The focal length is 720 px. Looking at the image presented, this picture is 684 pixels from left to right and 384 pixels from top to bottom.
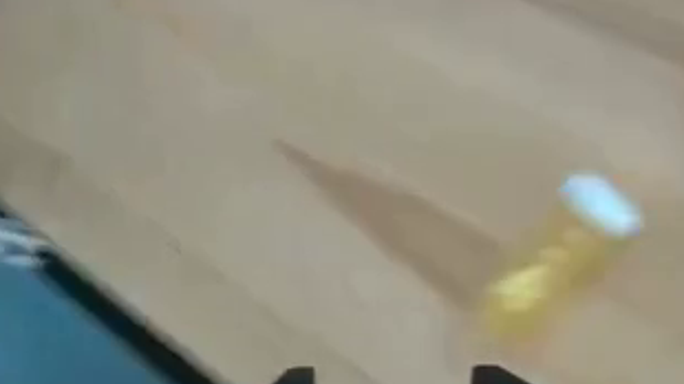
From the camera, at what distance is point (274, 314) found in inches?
12.99

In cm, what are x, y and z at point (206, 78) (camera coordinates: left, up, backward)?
(6.4, 5.3, -34.5)

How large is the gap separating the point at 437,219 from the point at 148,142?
0.530ft

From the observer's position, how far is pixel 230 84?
33.8 cm

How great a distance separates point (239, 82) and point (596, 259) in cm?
17.6

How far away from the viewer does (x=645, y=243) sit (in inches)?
9.78

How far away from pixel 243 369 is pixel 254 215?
0.076 metres

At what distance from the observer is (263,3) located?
1.073 ft

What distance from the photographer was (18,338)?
0.449 metres

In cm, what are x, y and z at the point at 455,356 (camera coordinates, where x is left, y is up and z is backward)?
(-4.6, -6.7, -28.5)

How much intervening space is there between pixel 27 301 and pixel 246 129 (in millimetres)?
204

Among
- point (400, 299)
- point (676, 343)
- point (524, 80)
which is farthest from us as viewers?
point (400, 299)

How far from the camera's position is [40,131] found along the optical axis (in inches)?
16.12

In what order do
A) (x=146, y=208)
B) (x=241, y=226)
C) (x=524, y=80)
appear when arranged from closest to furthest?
(x=524, y=80) < (x=241, y=226) < (x=146, y=208)

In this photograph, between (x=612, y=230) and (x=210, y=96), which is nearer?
(x=612, y=230)

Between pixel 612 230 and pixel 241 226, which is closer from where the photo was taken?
pixel 612 230

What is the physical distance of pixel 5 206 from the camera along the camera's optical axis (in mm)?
431

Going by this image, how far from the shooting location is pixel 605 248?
25.5 centimetres

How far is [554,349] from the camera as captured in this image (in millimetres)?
265

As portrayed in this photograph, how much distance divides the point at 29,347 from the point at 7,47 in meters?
0.183

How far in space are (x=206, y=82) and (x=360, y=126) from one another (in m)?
0.086

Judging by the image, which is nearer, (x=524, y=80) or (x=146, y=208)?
(x=524, y=80)

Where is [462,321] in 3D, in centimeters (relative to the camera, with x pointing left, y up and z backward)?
(-4.8, -5.2, -28.3)
